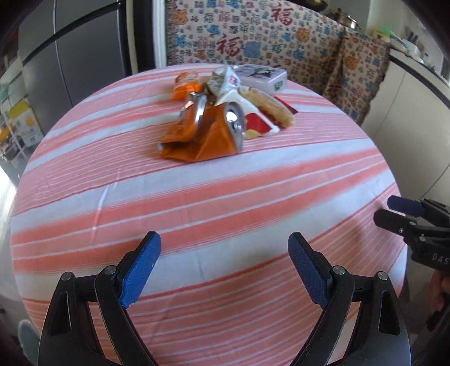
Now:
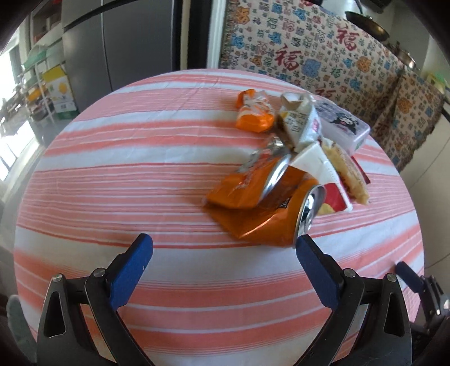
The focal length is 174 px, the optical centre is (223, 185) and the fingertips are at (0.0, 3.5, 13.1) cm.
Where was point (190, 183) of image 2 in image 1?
[142, 138]
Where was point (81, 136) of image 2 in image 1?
[58, 138]
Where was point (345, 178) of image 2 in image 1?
[266, 110]
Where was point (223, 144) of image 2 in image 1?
[165, 113]
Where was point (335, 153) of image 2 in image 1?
[252, 94]
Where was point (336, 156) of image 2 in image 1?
[254, 96]
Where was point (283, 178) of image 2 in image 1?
[207, 113]
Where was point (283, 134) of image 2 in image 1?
[212, 95]
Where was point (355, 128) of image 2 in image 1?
[271, 74]
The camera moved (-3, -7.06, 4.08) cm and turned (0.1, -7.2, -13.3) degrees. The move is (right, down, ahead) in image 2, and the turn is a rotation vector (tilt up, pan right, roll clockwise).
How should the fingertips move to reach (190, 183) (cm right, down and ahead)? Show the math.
Same point in image 1: (142, 138)
Lens distortion: too large to triangulate
Depth ≈ 15.2 cm
Right of the camera = (x - centre x) · depth / focal length = (190 - 223) · 15.2 / 174 = -2.9 cm
Down from the camera = (y - centre y) · depth / focal length = (183 - 185) · 15.2 / 174 = -0.2 cm
From the fingertips = (right, down, depth) - fingertips = (-2.9, -0.2, 15.2) - (0.0, 3.5, 13.1) = (-2.9, -3.7, 2.1) cm
Is that point where the fingertips would close? no
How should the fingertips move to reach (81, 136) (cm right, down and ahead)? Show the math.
Same point in image 1: (58, 138)
Lens distortion: too large to triangulate
Depth ≈ 17.6 cm
Right of the camera ≈ -20.0 cm
Down from the camera ≈ -6.9 cm
From the fingertips = (right, down, depth) - fingertips = (-20.0, -6.9, 17.6) - (0.0, 3.5, 13.1) = (-20.0, -10.4, 4.5) cm
Is that point where the fingertips would close? no
